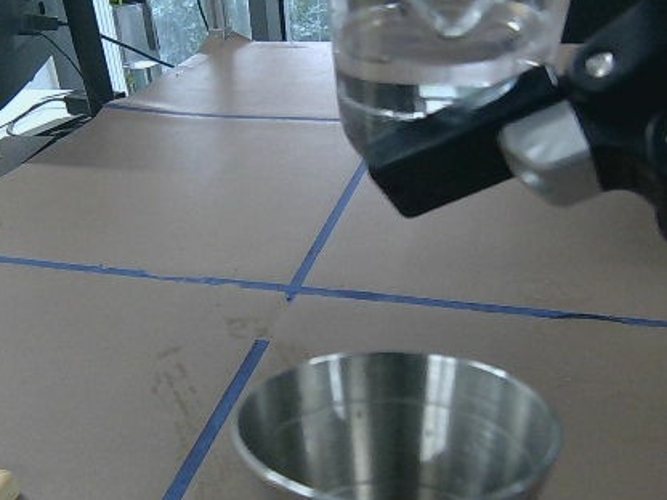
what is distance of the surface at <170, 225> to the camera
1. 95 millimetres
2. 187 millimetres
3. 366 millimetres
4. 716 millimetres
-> 4
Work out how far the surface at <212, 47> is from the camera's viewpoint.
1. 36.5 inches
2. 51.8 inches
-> 2
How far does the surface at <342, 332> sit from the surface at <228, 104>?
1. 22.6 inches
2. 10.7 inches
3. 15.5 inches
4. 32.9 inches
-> 1
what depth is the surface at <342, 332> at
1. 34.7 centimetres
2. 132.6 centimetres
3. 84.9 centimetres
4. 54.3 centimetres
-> 4
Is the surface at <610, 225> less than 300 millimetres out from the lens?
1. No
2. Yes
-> 1
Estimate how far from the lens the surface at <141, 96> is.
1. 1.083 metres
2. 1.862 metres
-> 1
